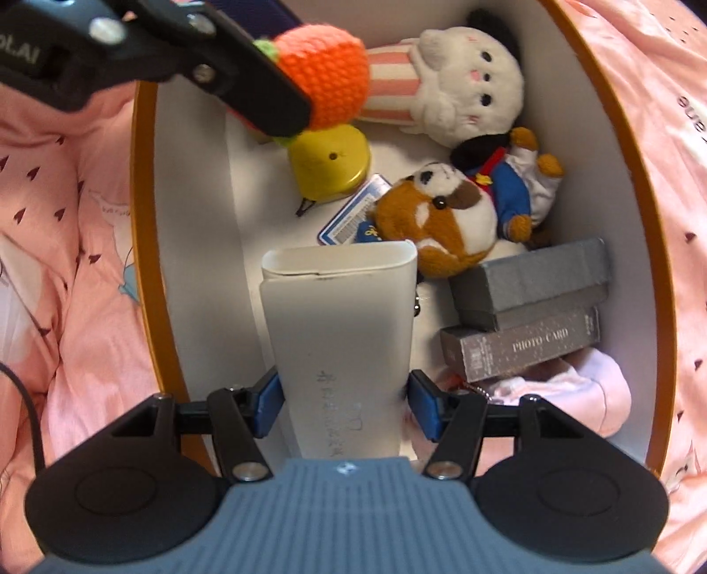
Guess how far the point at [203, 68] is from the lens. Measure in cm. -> 6.0 cm
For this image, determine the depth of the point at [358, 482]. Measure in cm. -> 5.3 cm
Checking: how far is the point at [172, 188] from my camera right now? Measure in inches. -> 5.4 in
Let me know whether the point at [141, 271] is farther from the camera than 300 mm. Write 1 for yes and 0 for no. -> 0
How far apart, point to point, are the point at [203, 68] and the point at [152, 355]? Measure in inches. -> 3.7 in
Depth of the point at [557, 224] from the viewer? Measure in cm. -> 17.6 cm
